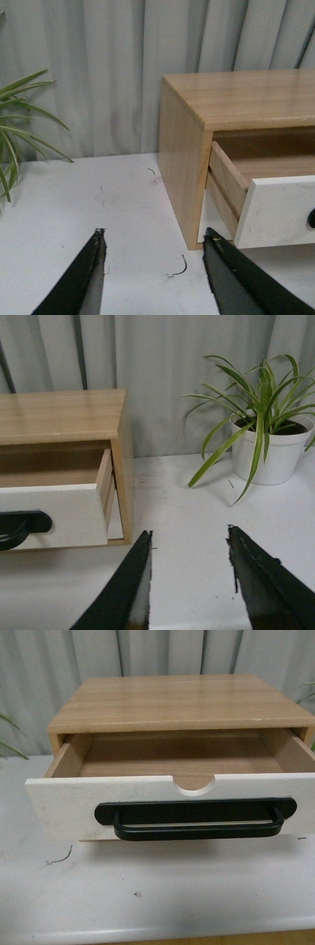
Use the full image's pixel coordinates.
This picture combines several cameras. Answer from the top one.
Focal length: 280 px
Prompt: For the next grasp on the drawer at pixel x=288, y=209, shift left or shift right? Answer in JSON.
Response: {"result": "right"}

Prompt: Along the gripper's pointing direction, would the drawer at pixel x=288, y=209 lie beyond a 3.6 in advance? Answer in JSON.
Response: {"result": true}

